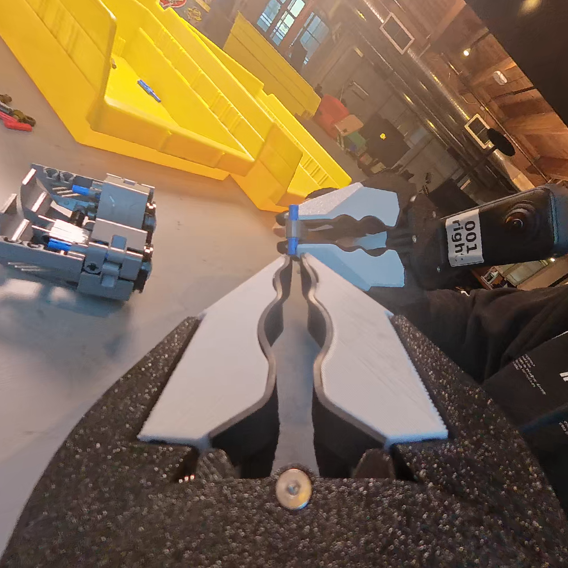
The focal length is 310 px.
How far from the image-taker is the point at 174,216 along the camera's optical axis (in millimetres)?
303

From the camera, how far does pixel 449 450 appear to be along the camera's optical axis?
0.059m

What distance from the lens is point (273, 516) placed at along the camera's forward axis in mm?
48

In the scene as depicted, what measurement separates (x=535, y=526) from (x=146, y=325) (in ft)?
0.647

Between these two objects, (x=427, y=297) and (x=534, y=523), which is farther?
(x=427, y=297)

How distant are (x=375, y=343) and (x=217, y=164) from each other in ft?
1.123

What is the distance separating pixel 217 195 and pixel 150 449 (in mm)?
369

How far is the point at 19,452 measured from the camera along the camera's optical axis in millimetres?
124

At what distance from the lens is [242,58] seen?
0.912 meters

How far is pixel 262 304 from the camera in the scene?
4.04 inches

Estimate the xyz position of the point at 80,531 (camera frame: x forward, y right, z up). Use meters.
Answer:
(0.052, -0.032, -0.039)

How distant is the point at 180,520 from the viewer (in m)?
0.049

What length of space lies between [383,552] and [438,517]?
11mm

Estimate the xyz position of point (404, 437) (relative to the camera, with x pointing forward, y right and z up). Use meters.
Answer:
(0.062, 0.025, -0.031)

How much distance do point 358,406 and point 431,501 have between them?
0.022m

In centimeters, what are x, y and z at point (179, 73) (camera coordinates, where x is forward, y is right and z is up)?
(45.6, -14.4, 29.5)

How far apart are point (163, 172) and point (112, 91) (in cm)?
14.0

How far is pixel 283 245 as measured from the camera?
16.3 centimetres

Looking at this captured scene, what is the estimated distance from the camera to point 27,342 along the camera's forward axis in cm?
15.2
